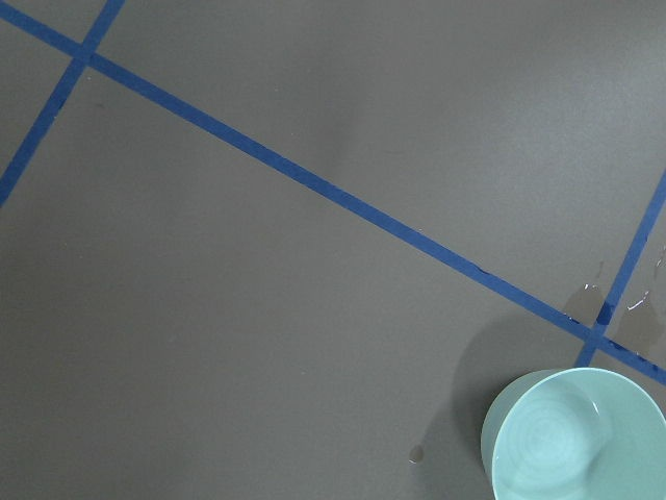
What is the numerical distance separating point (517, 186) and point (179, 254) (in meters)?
0.237

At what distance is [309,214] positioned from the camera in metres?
0.327

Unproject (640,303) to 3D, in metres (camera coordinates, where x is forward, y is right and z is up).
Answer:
(0.347, 0.222, -0.037)

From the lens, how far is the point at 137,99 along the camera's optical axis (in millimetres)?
319

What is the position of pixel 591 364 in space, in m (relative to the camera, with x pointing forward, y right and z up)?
(0.343, 0.184, -0.080)

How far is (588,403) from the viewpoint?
334 millimetres

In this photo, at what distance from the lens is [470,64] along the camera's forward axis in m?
0.339

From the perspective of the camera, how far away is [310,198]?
1.075ft

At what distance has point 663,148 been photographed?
350mm

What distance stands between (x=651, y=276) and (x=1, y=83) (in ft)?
1.525

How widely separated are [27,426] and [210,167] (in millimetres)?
204

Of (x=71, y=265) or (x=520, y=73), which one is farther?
(x=520, y=73)

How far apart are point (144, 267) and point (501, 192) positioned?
248mm

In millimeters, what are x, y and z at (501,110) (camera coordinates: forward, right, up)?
(340, 118, 99)

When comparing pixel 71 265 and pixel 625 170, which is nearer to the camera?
pixel 71 265

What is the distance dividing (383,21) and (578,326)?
25.4 cm

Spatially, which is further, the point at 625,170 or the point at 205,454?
the point at 625,170

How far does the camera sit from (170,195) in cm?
32.0

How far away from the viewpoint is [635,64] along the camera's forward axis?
34.9 centimetres

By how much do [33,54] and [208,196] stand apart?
0.145 m

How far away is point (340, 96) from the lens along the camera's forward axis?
33.0cm
